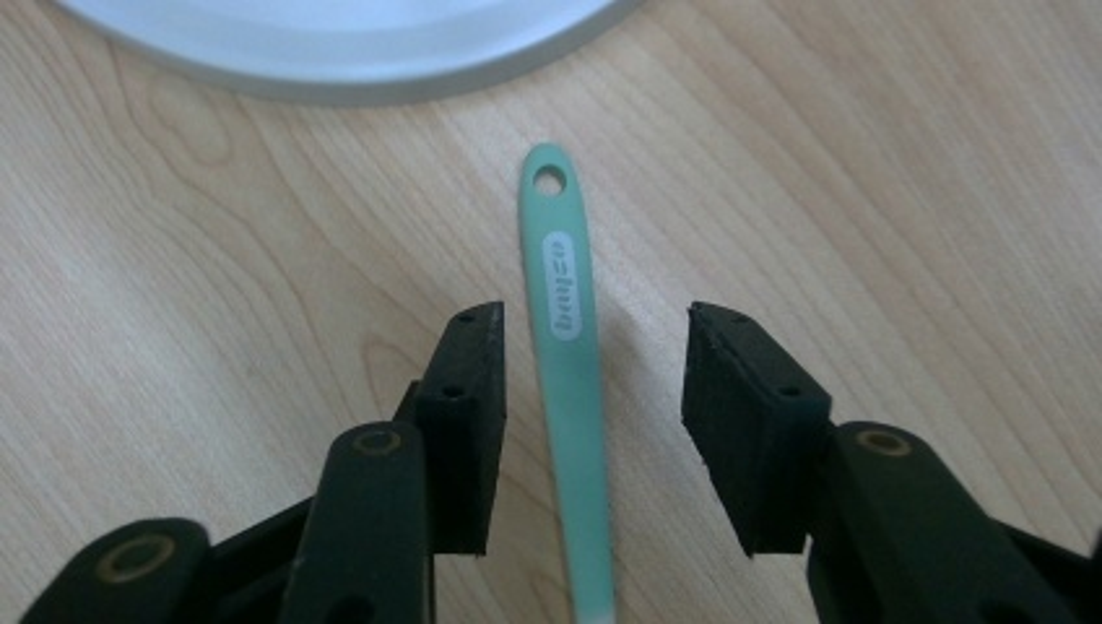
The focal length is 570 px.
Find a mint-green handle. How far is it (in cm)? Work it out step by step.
Location: (552, 211)
Opposite edges: (543, 386), (600, 380)
Size in pixels = √((600 - 543)² + (386 - 380)²) = 57 px
Physical size ≈ 1.3 cm
Distance from the camera = focal length × physical size / size in pixels = 570 × 1.3 / 57 = 13.0 cm
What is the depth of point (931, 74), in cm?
14.1
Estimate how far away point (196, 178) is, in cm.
12.8
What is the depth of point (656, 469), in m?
0.136
